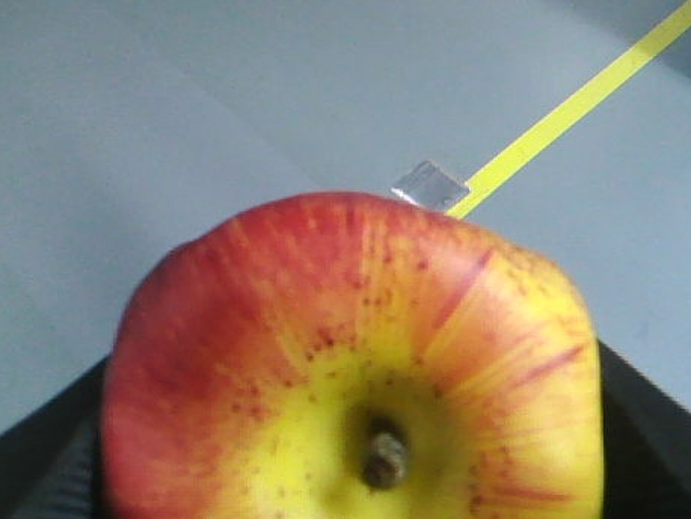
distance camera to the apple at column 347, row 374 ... 96 mm
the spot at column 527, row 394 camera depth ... 92 mm
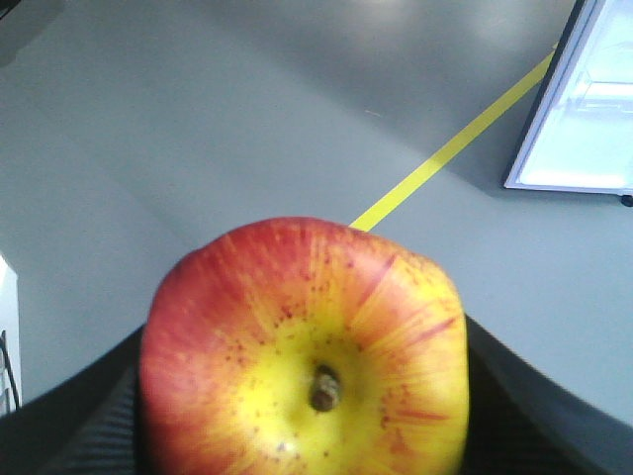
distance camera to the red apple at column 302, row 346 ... 96 mm
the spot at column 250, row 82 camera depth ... 1903 mm
